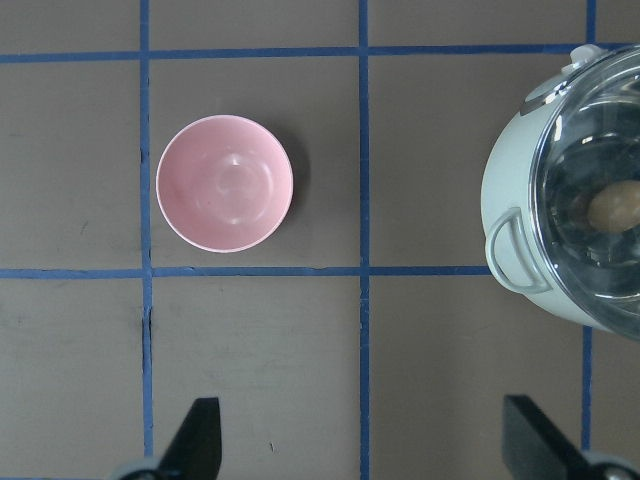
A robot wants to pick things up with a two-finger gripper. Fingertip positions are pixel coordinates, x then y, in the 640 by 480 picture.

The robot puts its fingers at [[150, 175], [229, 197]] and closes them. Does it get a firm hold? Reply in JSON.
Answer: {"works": true}

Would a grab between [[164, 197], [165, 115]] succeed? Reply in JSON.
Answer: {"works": false, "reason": "finger_hits_object"}

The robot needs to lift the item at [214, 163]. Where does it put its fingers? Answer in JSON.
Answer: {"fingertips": [[223, 113], [229, 193]]}

